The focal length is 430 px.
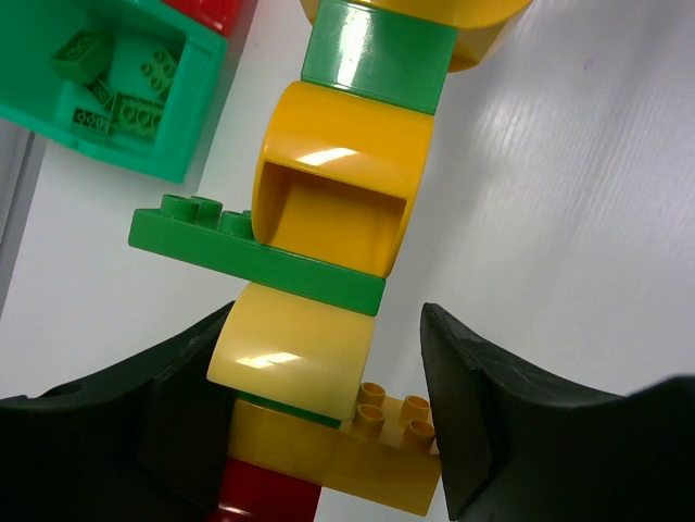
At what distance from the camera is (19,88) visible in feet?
1.18

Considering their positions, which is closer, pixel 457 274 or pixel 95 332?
pixel 457 274

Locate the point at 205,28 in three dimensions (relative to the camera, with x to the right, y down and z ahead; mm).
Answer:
(-109, -178, 316)

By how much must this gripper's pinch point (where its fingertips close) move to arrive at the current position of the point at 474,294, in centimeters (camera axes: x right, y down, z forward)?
(9.8, 0.4, 16.7)

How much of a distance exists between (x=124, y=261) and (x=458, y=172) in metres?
0.31

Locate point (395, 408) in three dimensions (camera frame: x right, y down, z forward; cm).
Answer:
(1.4, 4.4, 13.1)

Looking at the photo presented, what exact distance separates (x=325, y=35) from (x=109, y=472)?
91 mm

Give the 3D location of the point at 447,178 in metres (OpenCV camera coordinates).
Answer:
(0.073, -0.065, 0.317)

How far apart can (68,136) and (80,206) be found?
11.8 centimetres

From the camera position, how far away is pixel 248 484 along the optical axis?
0.11 meters

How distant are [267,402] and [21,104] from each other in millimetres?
410

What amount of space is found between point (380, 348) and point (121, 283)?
0.25m

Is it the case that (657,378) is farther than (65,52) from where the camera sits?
No

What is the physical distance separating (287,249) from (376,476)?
0.218ft

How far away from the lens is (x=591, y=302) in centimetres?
29.7

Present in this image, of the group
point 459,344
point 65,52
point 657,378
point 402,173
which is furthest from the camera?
point 65,52

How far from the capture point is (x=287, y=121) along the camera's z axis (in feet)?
0.27

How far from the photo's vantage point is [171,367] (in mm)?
91

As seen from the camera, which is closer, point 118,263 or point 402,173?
point 402,173

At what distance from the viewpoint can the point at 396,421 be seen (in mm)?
124

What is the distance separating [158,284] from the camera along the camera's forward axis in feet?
1.26

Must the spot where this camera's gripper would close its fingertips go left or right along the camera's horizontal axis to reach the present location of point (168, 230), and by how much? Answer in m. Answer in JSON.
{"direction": "left", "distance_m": 0.037}

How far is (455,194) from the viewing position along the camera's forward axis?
0.32 meters

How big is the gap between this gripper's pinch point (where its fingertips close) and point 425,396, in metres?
0.21

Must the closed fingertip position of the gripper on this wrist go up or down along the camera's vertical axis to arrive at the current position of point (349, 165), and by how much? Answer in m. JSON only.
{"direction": "up", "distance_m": 0.035}

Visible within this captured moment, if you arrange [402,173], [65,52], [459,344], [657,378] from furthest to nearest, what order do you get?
[65,52], [657,378], [459,344], [402,173]

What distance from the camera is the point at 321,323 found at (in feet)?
0.30
